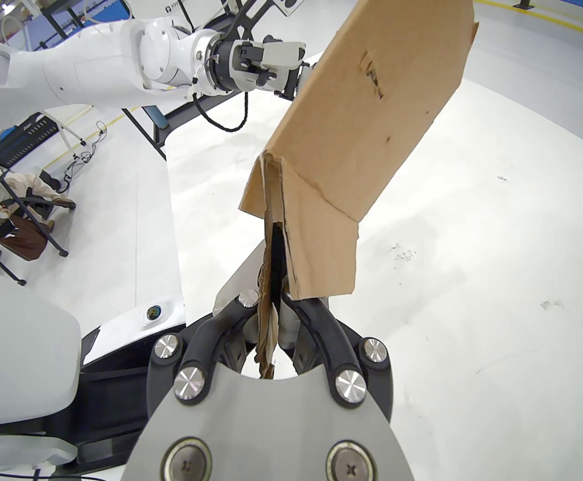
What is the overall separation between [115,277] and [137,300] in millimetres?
246

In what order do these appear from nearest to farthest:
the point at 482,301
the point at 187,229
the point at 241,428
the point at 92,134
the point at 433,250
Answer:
the point at 241,428 < the point at 482,301 < the point at 433,250 < the point at 187,229 < the point at 92,134

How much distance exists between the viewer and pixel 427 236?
252 mm

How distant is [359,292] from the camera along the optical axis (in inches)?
9.64

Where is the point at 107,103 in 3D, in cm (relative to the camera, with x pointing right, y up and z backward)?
(-26.6, 20.9, -33.2)

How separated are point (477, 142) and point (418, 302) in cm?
26.0

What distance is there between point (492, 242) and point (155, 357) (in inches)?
12.50

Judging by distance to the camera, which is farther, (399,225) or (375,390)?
(399,225)

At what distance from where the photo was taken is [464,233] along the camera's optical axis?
0.240 metres

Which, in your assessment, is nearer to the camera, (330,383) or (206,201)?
(330,383)

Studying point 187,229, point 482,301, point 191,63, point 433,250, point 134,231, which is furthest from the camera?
point 134,231

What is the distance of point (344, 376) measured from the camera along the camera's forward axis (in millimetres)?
62

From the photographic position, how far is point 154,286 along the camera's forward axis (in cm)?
105.4

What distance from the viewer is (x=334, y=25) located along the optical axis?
228.1 centimetres

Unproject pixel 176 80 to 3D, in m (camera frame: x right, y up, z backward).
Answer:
(-0.146, 0.225, -0.309)

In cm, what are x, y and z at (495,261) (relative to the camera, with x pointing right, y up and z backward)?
(22.9, -2.5, -21.6)

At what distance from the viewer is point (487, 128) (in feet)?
0.985

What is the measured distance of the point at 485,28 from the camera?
152.6 cm

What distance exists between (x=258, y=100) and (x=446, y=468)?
67.8cm

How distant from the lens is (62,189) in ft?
6.325

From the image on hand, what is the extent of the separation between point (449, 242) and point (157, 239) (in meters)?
1.296

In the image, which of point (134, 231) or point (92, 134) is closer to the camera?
point (134, 231)

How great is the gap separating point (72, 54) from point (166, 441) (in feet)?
1.463
